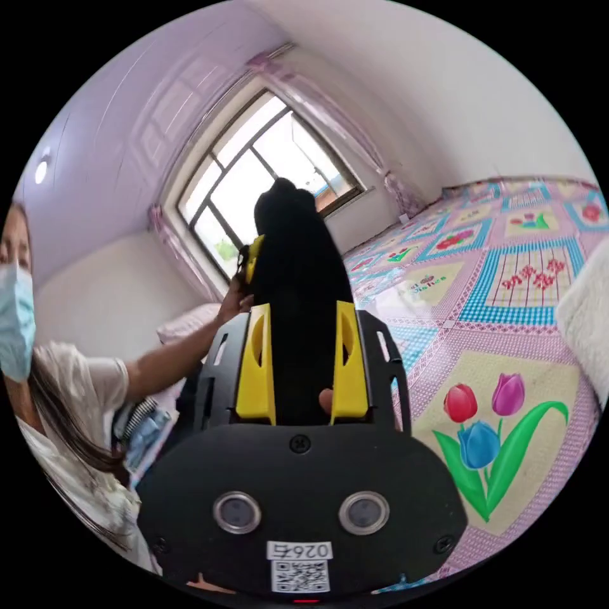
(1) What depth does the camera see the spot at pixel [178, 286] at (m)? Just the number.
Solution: 2.51
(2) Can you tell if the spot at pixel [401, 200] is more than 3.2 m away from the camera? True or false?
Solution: false
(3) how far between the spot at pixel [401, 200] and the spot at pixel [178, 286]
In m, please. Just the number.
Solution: 3.26
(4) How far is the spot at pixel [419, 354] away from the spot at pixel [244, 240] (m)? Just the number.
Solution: 2.50
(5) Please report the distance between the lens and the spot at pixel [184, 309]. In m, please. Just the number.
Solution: 2.48
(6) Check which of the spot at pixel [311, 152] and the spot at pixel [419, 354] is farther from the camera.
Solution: spot at pixel [311, 152]
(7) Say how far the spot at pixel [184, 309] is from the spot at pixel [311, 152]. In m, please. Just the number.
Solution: 2.79
